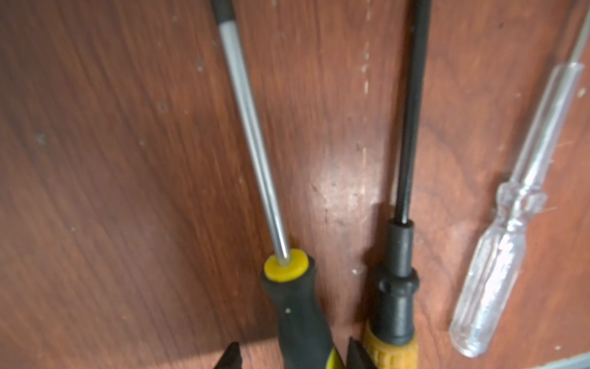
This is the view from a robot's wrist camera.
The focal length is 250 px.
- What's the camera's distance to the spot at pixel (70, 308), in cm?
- 8.5 centimetres
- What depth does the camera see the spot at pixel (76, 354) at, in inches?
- 3.6 inches
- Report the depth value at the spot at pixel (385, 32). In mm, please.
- 74 millimetres
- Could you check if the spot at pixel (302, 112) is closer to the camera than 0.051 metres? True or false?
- false
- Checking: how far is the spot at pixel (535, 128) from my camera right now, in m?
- 0.090 metres
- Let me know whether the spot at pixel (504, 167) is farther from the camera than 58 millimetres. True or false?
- true
